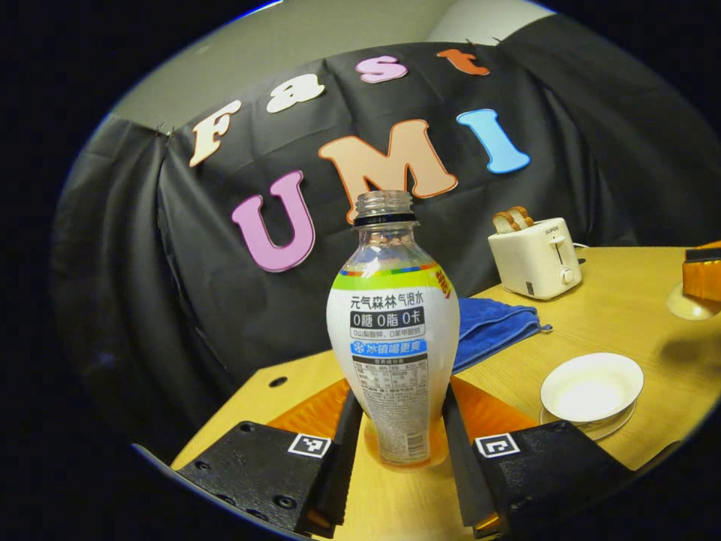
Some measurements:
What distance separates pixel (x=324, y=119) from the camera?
25.2 inches from the camera.
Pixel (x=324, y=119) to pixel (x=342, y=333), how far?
They're about 32.1 inches apart.
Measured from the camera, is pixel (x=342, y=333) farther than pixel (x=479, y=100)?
No.
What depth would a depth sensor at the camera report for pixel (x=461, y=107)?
Approximately 24.7 inches.
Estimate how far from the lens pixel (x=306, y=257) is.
It's roughly 25.5 inches from the lens.
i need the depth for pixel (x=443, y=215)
The camera is 25.1 inches from pixel (x=443, y=215).
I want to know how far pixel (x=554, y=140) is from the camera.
22.8 inches or so.
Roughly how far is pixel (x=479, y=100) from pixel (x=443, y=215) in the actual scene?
About 23.8 inches apart.
